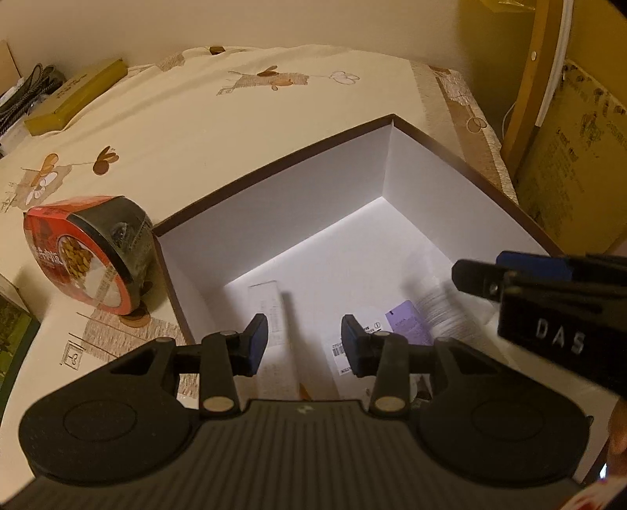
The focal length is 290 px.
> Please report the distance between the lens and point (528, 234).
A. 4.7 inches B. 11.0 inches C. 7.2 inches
C.
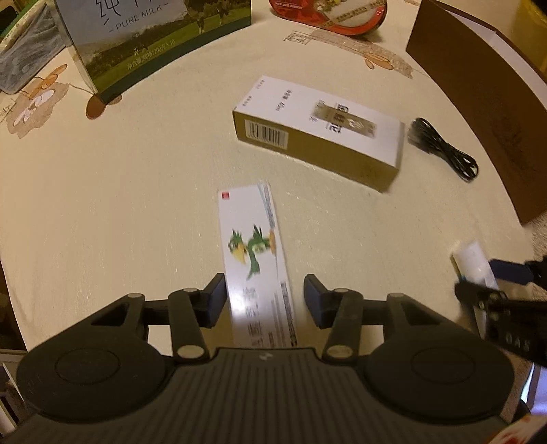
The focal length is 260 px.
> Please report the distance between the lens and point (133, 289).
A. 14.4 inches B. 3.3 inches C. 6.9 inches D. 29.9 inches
C.
